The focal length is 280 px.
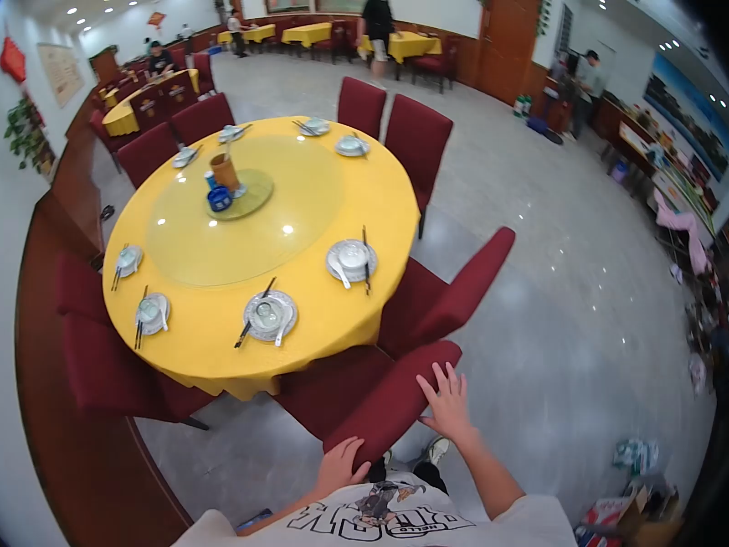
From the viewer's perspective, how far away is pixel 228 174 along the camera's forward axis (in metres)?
1.106

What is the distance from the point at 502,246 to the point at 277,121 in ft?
4.936

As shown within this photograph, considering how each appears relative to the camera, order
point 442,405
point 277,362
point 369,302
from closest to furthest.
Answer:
point 442,405, point 277,362, point 369,302

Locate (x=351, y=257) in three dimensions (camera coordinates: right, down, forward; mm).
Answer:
(-45, -54, 949)

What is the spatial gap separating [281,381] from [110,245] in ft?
3.797

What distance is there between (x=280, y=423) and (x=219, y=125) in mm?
1991

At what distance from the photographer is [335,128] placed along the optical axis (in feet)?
4.832

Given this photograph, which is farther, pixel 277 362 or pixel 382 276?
pixel 382 276

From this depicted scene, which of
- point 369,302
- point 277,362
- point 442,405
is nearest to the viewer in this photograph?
point 442,405

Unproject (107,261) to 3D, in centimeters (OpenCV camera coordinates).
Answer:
(-125.5, -5.6, 94.4)

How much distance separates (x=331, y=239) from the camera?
1.038 m

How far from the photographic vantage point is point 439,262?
7.075 feet

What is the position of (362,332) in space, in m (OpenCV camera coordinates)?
(-0.006, 0.188, 0.888)

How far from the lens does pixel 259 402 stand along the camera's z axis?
1340mm

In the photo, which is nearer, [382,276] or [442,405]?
[442,405]

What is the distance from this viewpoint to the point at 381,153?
1.316 meters

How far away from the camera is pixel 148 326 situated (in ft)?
2.579

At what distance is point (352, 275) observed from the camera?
0.927m

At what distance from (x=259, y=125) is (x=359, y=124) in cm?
63.9

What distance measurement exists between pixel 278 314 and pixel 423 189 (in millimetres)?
1150

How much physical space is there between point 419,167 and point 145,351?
1.610 m

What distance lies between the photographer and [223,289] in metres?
0.895
